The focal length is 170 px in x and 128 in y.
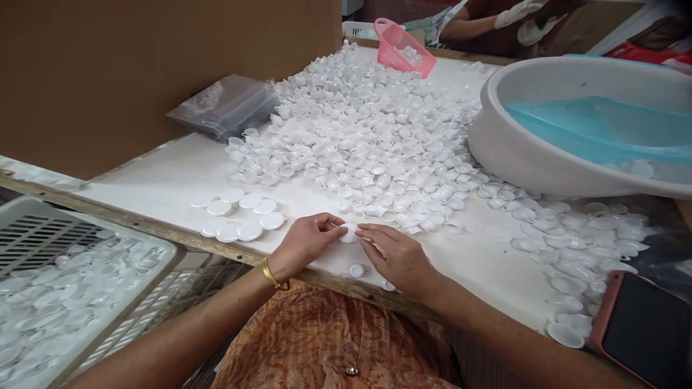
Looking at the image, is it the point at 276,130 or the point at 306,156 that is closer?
the point at 306,156

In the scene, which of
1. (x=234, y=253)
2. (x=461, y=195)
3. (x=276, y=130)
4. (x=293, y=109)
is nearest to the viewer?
(x=234, y=253)

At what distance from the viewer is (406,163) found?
1.224ft

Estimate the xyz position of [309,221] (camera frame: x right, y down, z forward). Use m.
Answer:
(-0.049, 0.054, 0.241)

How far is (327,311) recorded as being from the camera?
0.910 ft

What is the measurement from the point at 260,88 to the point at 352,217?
1.403ft

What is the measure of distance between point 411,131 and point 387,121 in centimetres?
7.3

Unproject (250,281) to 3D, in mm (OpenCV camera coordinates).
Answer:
(-102, 128, 184)

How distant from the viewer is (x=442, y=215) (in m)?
0.32

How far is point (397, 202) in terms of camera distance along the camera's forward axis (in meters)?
0.33

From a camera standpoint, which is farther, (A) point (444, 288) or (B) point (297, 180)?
(B) point (297, 180)

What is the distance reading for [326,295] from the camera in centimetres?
30.9

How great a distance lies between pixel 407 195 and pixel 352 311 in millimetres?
279

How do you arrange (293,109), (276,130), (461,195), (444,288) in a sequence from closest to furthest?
(444,288)
(461,195)
(276,130)
(293,109)

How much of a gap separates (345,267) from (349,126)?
0.42 metres

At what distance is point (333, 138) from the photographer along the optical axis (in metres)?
0.38

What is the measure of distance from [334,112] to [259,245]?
0.47m

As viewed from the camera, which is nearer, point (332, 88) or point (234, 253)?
point (234, 253)

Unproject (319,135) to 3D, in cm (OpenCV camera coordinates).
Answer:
(-6.0, -17.6, 40.1)

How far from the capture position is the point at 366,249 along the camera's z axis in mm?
247

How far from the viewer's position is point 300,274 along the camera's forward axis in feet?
0.82

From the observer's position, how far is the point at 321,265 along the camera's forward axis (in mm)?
280

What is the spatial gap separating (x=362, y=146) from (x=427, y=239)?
285mm
